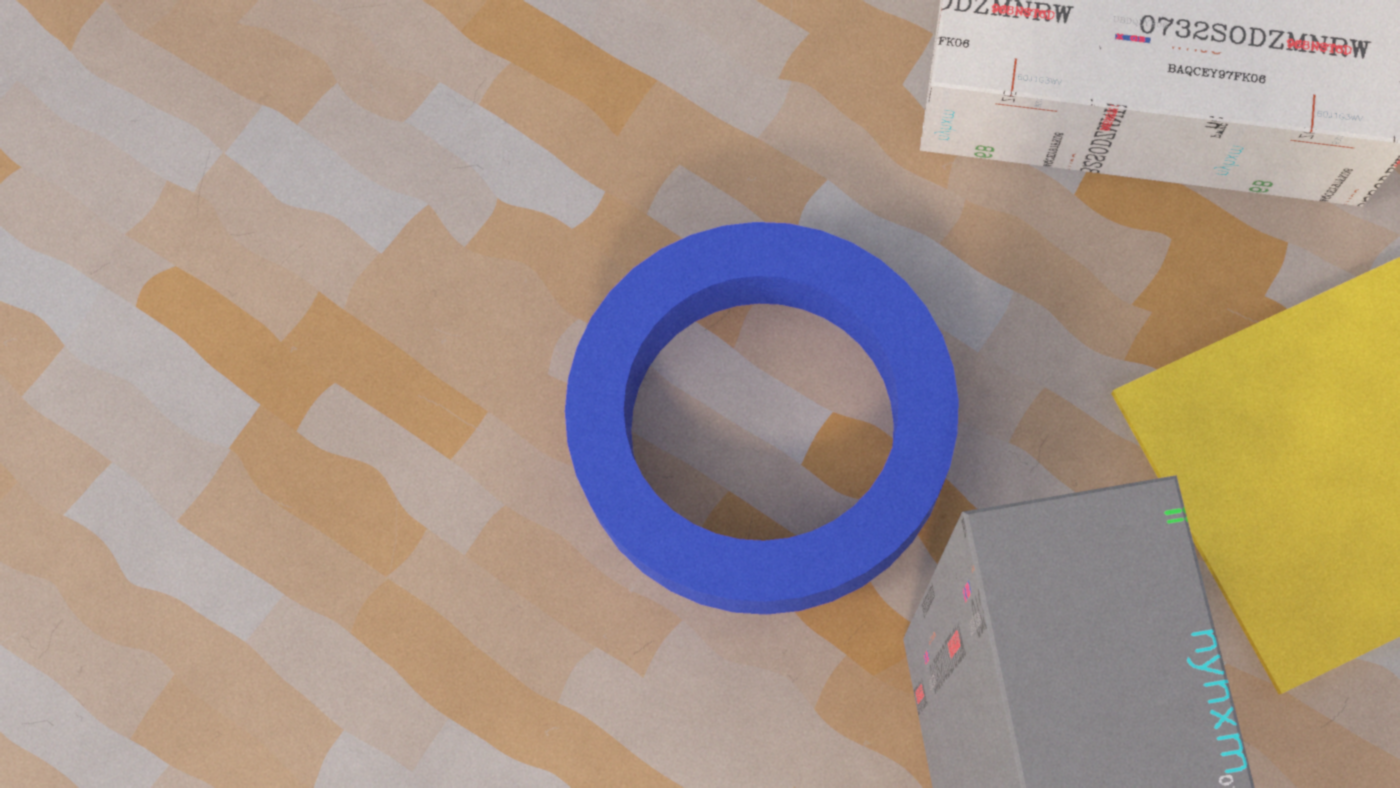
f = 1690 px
**Question:** From the camera, how far is the point at (621, 55) in inches? Round it.
**Answer:** 21 in

**Question:** Does the point at (1027, 69) sit beyond the 40 in mark from the camera?
**Answer:** no

**Question:** The point at (1385, 384) — depth in inches? Round it.
**Answer:** 19 in

**Question:** How far from the camera would you say the point at (620, 61) is in inches? Round it.
**Answer:** 21 in

**Question:** Range to the point at (281, 137) in inches? Round it.
**Answer:** 21 in

